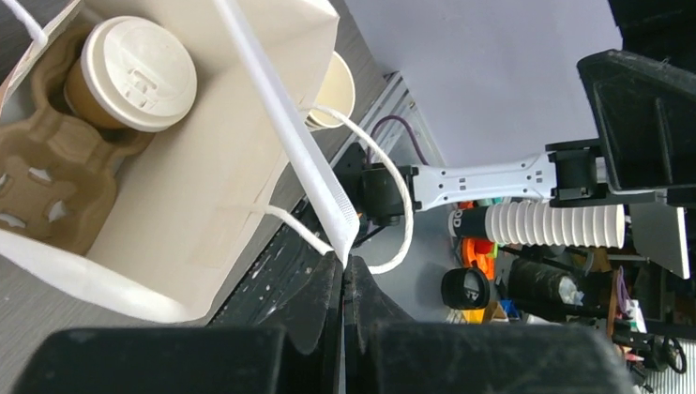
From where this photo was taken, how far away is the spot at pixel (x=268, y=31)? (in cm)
Looks like 30.5 cm.

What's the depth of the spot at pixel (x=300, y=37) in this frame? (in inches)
The depth is 11.7 in.

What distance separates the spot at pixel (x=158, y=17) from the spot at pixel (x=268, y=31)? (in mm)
My estimate is 105 mm.

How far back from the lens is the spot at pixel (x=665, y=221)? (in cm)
About 93.2 cm from the camera.

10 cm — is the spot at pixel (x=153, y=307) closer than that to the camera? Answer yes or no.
No.

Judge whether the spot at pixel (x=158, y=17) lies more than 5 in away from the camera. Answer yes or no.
Yes.

